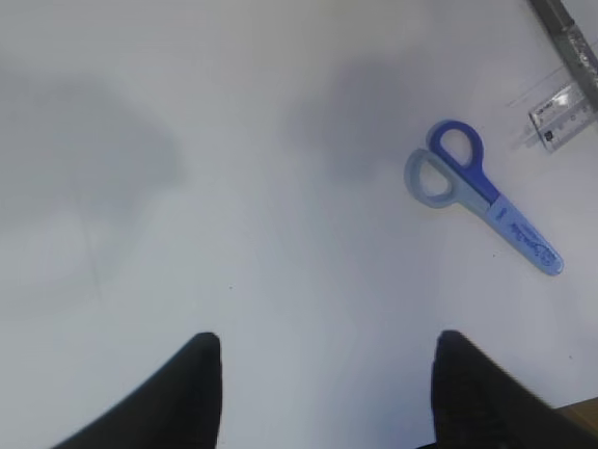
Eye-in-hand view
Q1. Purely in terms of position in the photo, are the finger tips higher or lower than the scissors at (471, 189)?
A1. lower

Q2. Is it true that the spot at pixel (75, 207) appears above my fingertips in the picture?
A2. yes

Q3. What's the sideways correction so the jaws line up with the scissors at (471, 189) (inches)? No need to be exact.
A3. 3 in to the right

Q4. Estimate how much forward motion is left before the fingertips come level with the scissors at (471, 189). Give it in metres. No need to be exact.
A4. about 0.18 m

